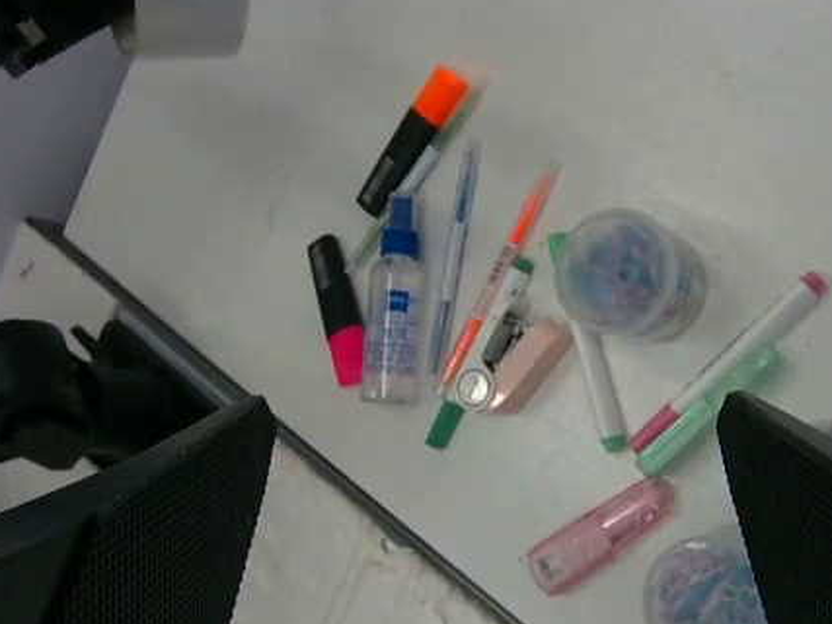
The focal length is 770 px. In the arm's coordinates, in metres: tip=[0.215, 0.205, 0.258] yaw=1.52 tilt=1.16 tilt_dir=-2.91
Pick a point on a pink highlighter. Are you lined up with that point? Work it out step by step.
Pink highlighter: at (601, 533)
Spot straight below the gripper: (784, 427)
Offset right in the image: about -0.090 m
Offset up in the image: about -0.051 m
Image right, in the arm's axes = (cos(yaw), sin(yaw)) = (cos(1.52), sin(1.52)) = (0.051, 0.999)
Image up, in the arm's axes = (-sin(yaw), cos(yaw)) = (-0.999, 0.051)
Move = offset right * image right + offset up * image up = -0.090 * (0.051, 0.999) + (-0.051) * (-0.999, 0.051) = (0.046, -0.093) m
Target = tip + move = (0.215, 0.205) + (0.046, -0.093) = (0.261, 0.112) m
Length of the move = sqrt(0.046^2 + (-0.093)^2) = 0.104 m
Lined up (within 0.02 m)? 0.104 >= 0.02, so no
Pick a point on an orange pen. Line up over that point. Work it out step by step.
Orange pen: at (540, 192)
Spot straight below the gripper: (784, 427)
Offset right in the image: about -0.124 m
Offset up in the image: about 0.135 m
Image right, in the arm's axes = (cos(yaw), sin(yaw)) = (cos(1.52), sin(1.52)) = (0.051, 0.999)
Image up, in the arm's axes = (-sin(yaw), cos(yaw)) = (-0.999, 0.051)
Move = offset right * image right + offset up * image up = -0.124 * (0.051, 0.999) + 0.135 * (-0.999, 0.051) = (-0.141, -0.117) m
Target = tip + move = (0.215, 0.205) + (-0.141, -0.117) = (0.074, 0.088) m
Length of the move = sqrt((-0.141)^2 + (-0.117)^2) = 0.183 m
Lined up already (within 0.02 m)? 0.183 >= 0.02, so no
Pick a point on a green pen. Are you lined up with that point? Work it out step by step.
Green pen: at (762, 365)
Spot straight below the gripper: (784, 427)
Offset right in the image: about -0.005 m
Offset up in the image: about 0.028 m
Image right, in the arm's axes = (cos(yaw), sin(yaw)) = (cos(1.52), sin(1.52)) = (0.051, 0.999)
Image up, in the arm's axes = (-sin(yaw), cos(yaw)) = (-0.999, 0.051)
Move = offset right * image right + offset up * image up = -0.005 * (0.051, 0.999) + 0.028 * (-0.999, 0.051) = (-0.028, -0.004) m
Target = tip + move = (0.215, 0.205) + (-0.028, -0.004) = (0.187, 0.201) m
Length of the move = sqrt((-0.028)^2 + (-0.004)^2) = 0.028 m
Lined up (within 0.02 m)? 0.028 >= 0.02, so no
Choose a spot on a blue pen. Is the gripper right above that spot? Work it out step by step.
Blue pen: at (468, 176)
Spot straight below the gripper: (784, 427)
Offset right in the image: about -0.173 m
Offset up in the image: about 0.153 m
Image right, in the arm's axes = (cos(yaw), sin(yaw)) = (cos(1.52), sin(1.52)) = (0.051, 0.999)
Image up, in the arm's axes = (-sin(yaw), cos(yaw)) = (-0.999, 0.051)
Move = offset right * image right + offset up * image up = -0.173 * (0.051, 0.999) + 0.153 * (-0.999, 0.051) = (-0.162, -0.165) m
Target = tip + move = (0.215, 0.205) + (-0.162, -0.165) = (0.053, 0.040) m
Length of the move = sqrt((-0.162)^2 + (-0.165)^2) = 0.231 m
Lined up (within 0.02 m)? 0.231 >= 0.02, so no
